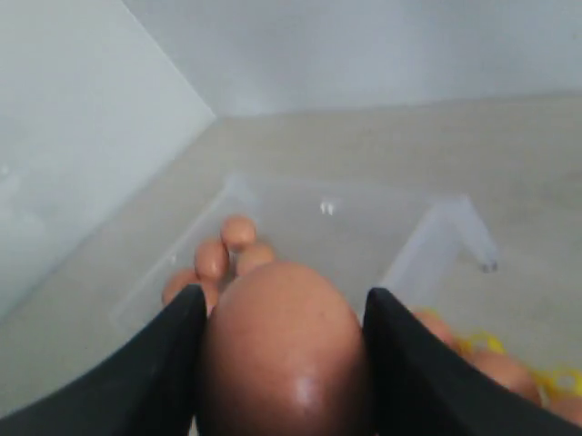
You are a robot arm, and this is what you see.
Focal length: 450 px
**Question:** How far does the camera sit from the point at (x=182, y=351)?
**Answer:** Roughly 9.4cm

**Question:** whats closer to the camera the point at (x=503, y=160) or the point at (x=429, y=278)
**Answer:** The point at (x=429, y=278)

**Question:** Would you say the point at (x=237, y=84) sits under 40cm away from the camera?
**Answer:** No

